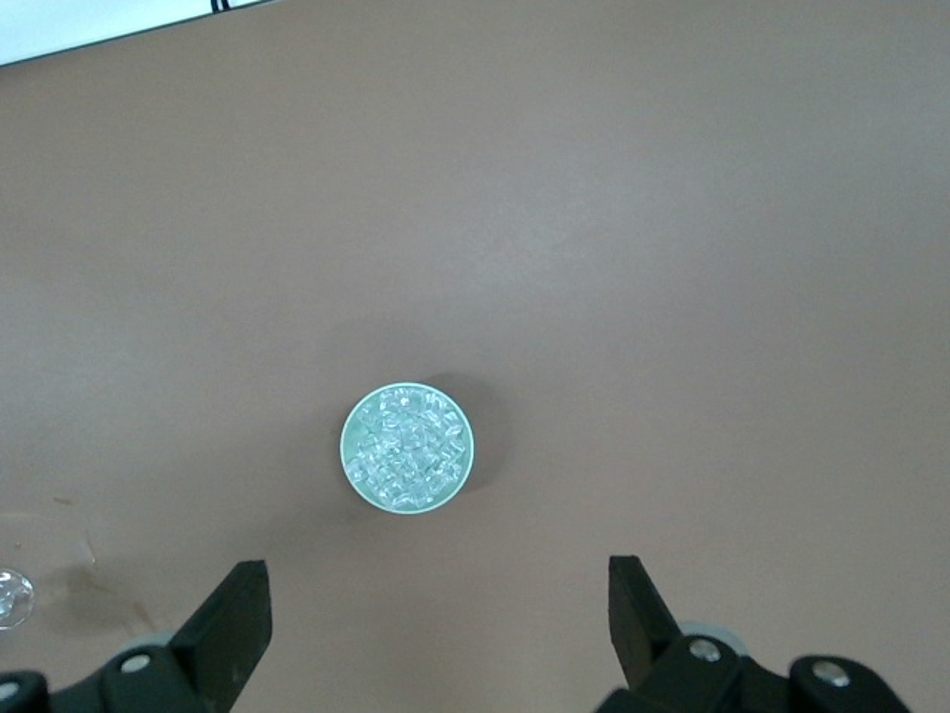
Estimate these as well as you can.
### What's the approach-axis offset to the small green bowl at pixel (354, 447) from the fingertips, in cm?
41.6 cm.

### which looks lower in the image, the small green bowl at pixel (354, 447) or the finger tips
The finger tips.

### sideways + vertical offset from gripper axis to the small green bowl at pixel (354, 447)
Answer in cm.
Left: 11.2 cm, down: 7.9 cm.

